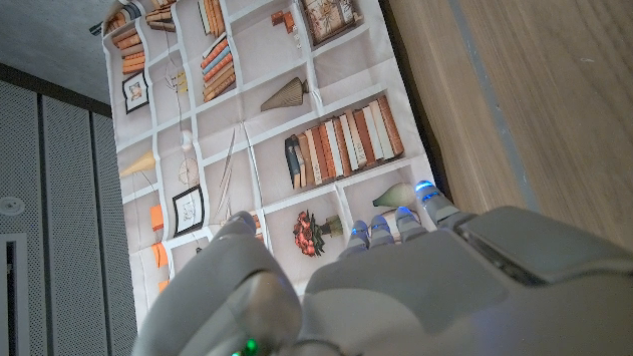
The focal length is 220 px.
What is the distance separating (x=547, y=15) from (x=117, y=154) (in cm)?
95.3

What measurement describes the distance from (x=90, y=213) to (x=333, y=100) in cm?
132.8

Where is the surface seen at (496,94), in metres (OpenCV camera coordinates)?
(0.191, -0.081, 0.238)

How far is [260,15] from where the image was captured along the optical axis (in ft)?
2.054

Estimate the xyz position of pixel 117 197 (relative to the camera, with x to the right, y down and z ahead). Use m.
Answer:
(-1.060, 0.096, 1.198)

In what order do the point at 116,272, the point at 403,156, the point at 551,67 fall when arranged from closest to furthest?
1. the point at 551,67
2. the point at 403,156
3. the point at 116,272

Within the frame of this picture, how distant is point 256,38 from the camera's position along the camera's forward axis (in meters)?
0.627

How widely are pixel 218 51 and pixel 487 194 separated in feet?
2.343

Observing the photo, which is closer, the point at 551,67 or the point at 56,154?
the point at 551,67

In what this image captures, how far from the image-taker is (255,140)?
57.4 centimetres

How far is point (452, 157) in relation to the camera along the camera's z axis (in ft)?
1.280

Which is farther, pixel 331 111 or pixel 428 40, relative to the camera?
pixel 331 111

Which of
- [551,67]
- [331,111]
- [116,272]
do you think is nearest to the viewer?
[551,67]

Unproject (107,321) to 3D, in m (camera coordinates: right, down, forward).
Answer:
(-0.999, 0.633, 1.047)

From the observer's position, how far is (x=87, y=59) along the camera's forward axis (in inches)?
41.86

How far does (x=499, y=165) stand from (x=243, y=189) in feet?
1.646

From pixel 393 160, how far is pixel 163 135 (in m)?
0.646

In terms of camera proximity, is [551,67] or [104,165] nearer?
[551,67]

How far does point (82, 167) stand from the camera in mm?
1127

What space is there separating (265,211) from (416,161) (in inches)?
13.75

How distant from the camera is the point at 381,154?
0.468 metres

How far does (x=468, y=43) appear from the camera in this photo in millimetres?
264

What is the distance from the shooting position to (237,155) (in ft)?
1.911
